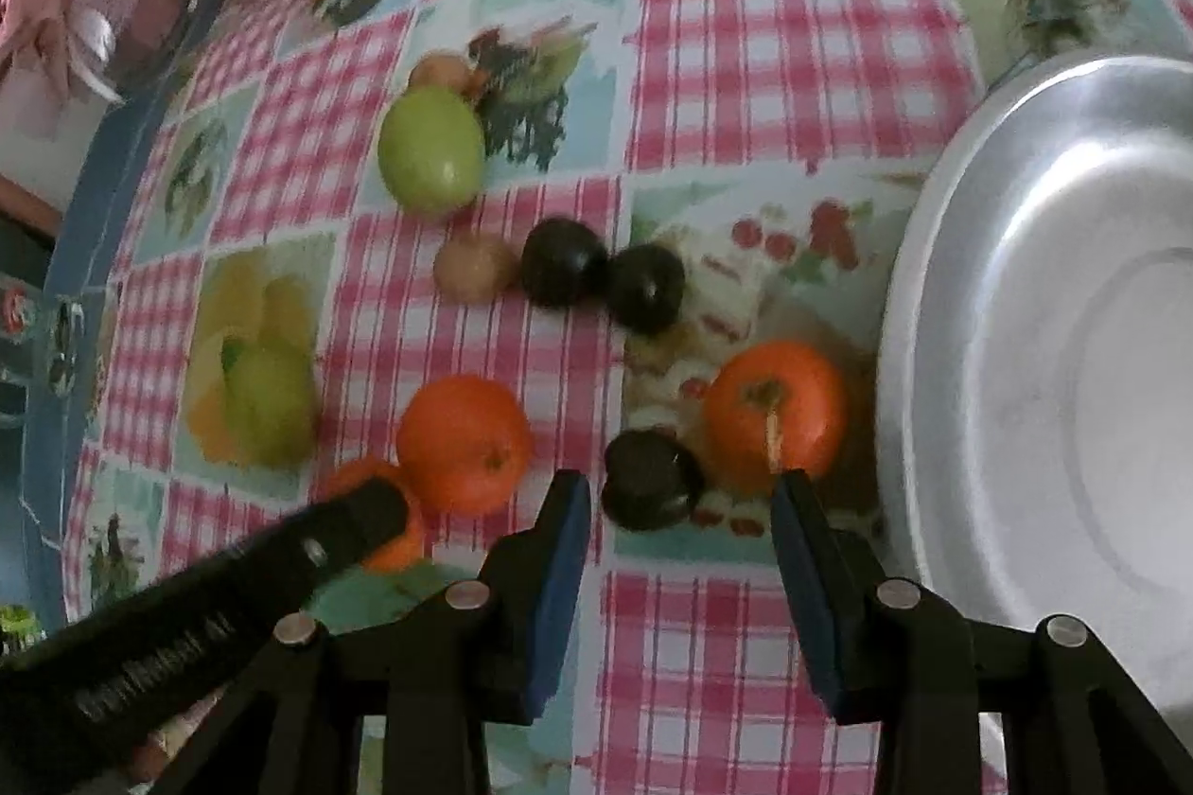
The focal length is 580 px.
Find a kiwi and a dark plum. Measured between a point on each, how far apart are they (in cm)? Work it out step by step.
Kiwi: pixel (475, 267), depth ≈ 16.9 cm
Dark plum: pixel (651, 477), depth ≈ 14.2 cm
Offset across the image ≈ 7.9 cm
Depth offset = 16.9 - 14.2 = 2.7 cm
Straight-line distance = √(offset across the image² + depth offset²) = √(7.9² + 2.7²) = 8.3 cm
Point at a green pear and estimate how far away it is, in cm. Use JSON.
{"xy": [431, 149], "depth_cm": 17.0}
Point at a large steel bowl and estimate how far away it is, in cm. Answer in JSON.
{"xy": [951, 216], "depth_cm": 12.9}
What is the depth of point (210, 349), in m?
0.221
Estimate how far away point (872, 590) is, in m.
0.079
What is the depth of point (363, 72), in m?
0.240
